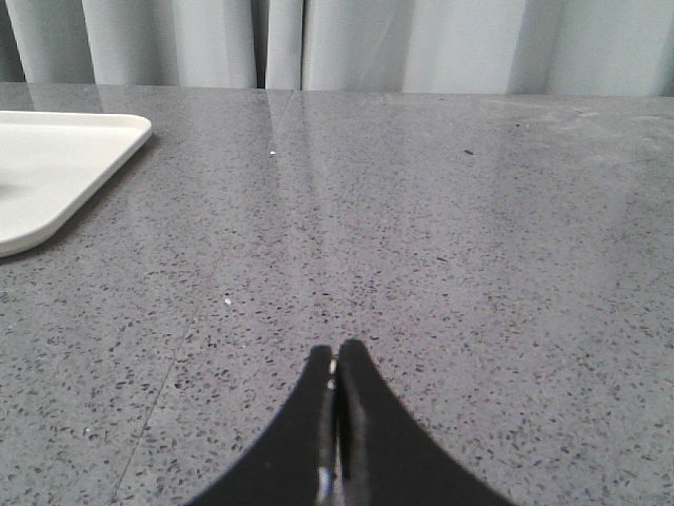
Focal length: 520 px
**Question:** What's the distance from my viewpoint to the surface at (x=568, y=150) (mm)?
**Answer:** Roughly 437 mm.

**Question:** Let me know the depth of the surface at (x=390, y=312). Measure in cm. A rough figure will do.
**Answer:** I'd estimate 24 cm.

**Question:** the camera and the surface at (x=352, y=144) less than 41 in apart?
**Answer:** Yes

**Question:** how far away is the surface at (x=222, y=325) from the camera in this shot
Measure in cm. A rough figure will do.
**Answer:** 23 cm, roughly.

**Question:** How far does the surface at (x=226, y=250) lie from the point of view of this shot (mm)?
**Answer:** Looks like 291 mm.

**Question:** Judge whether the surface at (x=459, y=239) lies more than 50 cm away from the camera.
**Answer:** No

